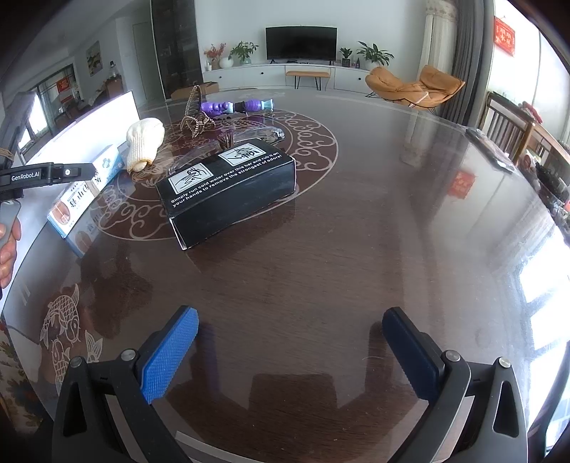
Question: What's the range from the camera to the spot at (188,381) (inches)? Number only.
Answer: 3.6

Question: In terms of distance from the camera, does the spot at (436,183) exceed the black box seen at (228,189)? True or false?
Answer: true

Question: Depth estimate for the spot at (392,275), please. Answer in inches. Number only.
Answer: 5.1

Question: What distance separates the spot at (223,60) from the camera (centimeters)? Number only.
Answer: 208.0

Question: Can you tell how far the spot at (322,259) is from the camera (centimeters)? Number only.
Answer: 13.9

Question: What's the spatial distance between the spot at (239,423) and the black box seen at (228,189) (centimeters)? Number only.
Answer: 14.1

